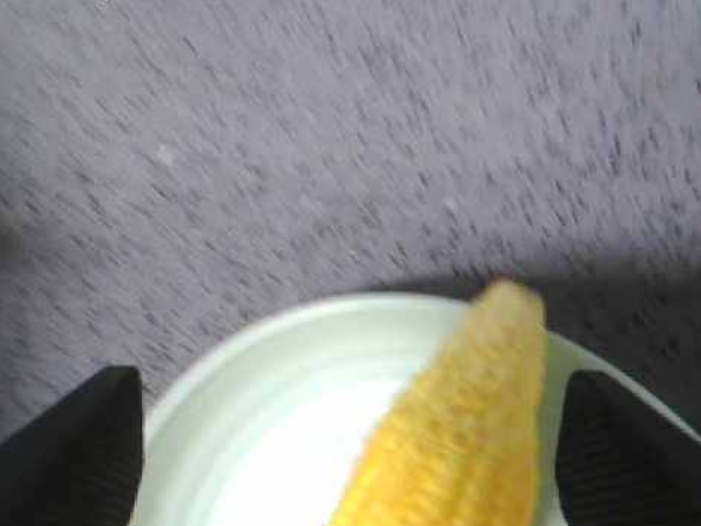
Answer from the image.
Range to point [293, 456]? 0.220 metres or so.
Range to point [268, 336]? 0.205 metres or so.
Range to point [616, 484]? 0.100 metres or so.
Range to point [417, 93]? 0.224 metres or so.
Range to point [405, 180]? 0.220 metres or so.
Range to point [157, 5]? 0.273 metres or so.
